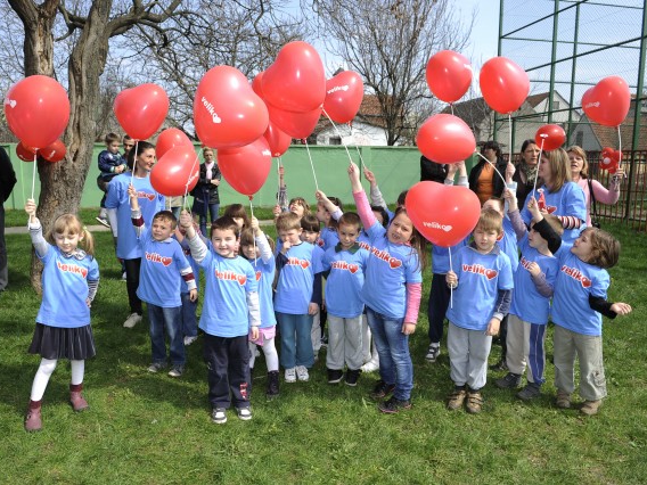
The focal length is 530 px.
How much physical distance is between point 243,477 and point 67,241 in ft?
6.38

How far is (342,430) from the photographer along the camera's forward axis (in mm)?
3589

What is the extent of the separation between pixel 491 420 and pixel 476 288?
931 mm

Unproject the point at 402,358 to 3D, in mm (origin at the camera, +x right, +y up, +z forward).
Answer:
(568, -831, 3851)

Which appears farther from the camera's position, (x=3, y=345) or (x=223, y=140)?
(x=3, y=345)

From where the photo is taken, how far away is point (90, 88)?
6.30 metres

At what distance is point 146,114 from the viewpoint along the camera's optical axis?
4100 mm

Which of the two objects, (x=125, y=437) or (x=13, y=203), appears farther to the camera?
(x=13, y=203)

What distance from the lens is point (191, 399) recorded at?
3986 millimetres

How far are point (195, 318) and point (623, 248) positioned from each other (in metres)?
7.95

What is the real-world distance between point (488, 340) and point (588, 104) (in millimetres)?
2420

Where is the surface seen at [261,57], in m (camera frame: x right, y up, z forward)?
(-1.40, 4.17, 11.98)

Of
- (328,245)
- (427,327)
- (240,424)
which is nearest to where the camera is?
(240,424)

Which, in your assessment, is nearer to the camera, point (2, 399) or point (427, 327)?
point (2, 399)

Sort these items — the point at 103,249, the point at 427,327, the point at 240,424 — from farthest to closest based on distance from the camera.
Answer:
the point at 103,249 → the point at 427,327 → the point at 240,424

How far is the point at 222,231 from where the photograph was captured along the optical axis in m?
3.70

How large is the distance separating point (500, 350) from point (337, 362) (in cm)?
166

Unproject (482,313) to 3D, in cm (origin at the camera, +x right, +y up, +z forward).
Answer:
(112, -50, 378)

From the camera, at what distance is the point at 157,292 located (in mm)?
4296

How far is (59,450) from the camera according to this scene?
3252mm

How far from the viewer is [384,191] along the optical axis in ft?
59.0

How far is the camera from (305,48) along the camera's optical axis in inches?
128

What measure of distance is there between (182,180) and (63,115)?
1.07m
